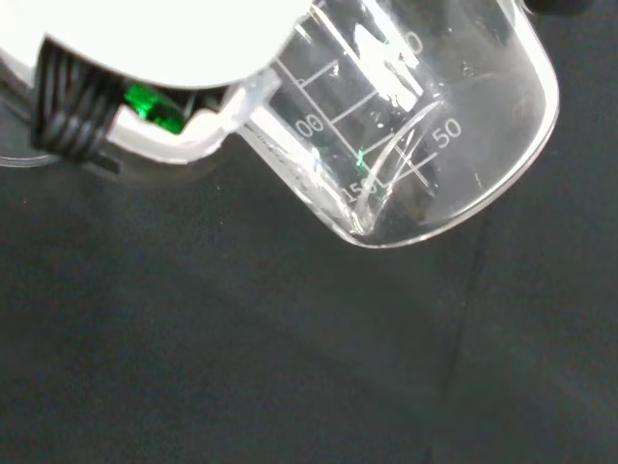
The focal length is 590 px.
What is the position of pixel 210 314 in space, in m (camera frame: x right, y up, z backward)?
(-0.042, -0.034, -0.248)

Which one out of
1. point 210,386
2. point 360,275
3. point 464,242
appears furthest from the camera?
point 464,242

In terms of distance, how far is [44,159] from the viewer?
0.734 feet

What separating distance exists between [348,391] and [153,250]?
11.2cm

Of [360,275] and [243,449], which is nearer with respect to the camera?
[243,449]

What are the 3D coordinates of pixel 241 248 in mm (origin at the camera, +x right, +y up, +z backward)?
(-31, -7, -262)

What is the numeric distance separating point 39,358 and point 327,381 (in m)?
0.12

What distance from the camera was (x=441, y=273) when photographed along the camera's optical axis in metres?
0.33

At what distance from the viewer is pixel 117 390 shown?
222 mm

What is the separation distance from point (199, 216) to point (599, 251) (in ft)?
0.96

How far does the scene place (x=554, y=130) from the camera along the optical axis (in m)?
0.41

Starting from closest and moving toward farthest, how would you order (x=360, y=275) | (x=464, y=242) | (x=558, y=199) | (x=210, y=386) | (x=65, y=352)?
(x=65, y=352) → (x=210, y=386) → (x=360, y=275) → (x=464, y=242) → (x=558, y=199)

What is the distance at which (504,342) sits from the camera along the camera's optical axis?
0.34 m

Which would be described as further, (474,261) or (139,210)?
(474,261)

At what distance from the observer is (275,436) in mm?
253

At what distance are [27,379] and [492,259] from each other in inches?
9.97

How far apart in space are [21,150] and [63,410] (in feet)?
0.32

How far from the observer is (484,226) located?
0.35 meters

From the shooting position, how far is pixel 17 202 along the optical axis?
217 millimetres

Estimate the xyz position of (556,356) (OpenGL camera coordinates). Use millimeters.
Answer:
(150, -76, -364)

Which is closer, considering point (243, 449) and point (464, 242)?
point (243, 449)

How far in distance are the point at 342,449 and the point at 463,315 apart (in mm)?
106

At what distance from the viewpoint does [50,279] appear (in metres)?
0.22
